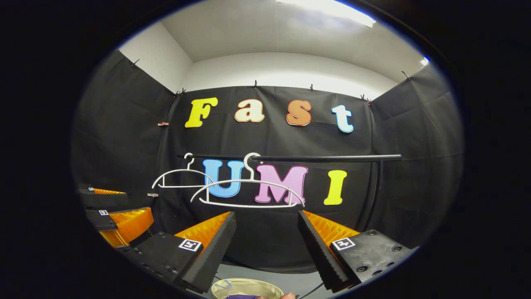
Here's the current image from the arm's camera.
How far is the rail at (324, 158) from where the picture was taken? 301 millimetres
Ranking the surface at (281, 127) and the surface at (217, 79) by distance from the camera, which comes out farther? The surface at (217, 79)
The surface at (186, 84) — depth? 1057 millimetres
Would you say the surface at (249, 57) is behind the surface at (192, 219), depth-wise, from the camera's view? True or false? True
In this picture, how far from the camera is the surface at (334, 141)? 911 millimetres
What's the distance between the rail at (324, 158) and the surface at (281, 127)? 684 millimetres
